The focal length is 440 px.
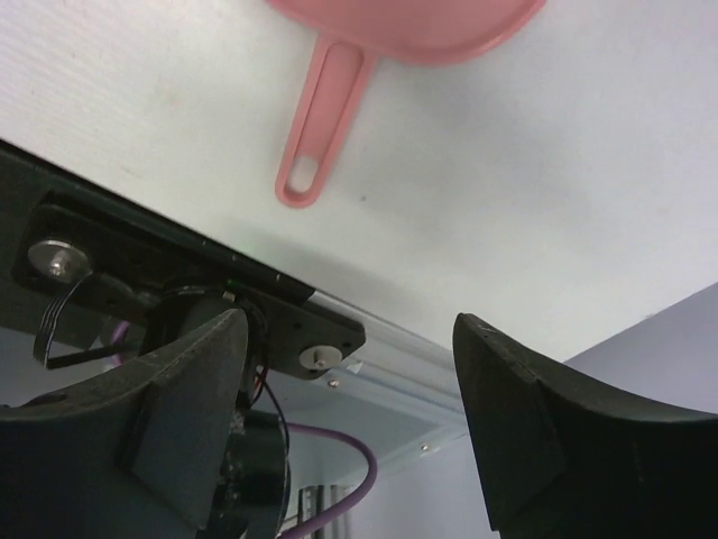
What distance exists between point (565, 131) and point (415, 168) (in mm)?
70

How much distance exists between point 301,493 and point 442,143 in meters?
0.47

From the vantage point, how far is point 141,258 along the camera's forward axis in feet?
0.72

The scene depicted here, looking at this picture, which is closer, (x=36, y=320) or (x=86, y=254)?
(x=86, y=254)

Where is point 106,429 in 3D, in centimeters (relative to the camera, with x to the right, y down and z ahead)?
(-3.7, 2.4, 6.4)

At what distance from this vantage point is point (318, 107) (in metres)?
0.18

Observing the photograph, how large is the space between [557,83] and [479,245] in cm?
9.3

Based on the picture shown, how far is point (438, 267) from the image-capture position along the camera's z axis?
26.0cm

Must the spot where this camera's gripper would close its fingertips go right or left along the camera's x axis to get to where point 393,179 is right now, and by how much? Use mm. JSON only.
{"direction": "right", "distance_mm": 20}

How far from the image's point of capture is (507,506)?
0.10 m

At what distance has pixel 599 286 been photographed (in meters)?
0.28

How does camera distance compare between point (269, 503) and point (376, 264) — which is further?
point (376, 264)

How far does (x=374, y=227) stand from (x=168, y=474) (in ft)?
0.55

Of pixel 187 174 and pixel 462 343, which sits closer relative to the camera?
pixel 462 343

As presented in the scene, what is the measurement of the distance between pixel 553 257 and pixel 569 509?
211 mm

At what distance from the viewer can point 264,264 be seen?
0.25 meters

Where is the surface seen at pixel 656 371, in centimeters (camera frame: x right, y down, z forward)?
(22.9, 7.9, 33.3)

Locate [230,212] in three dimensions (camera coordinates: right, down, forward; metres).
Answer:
(-0.063, -0.027, 0.220)

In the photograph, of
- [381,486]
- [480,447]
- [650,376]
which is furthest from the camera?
[381,486]

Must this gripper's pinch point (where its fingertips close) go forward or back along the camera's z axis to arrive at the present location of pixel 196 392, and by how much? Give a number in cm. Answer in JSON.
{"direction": "back", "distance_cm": 4.8}

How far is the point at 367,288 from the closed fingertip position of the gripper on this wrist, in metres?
0.12

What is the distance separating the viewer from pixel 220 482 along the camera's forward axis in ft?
0.52

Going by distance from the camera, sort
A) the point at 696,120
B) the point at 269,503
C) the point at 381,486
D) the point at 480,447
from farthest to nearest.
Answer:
the point at 381,486 > the point at 696,120 > the point at 269,503 > the point at 480,447

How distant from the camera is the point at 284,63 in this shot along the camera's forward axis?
0.17 meters

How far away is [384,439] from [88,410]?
0.41 m

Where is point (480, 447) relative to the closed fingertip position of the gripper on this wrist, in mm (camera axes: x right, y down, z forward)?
(36, 29, -32)

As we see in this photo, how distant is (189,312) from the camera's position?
0.739 ft
